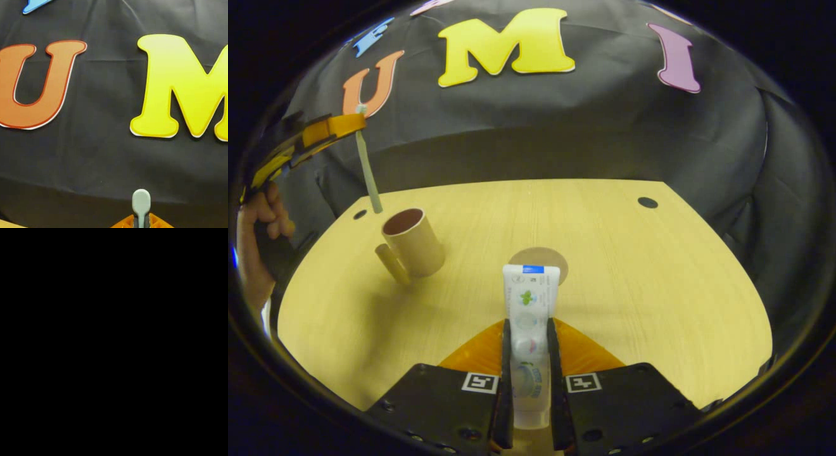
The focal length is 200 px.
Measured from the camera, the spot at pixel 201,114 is 0.394 m away.
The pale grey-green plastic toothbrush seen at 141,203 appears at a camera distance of 0.136 m.
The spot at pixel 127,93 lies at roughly 0.429 m from the camera.
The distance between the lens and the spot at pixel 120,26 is 0.478 m.
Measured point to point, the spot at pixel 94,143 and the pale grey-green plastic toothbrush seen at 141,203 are 0.278 m apart.
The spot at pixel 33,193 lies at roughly 0.396 m from the camera.
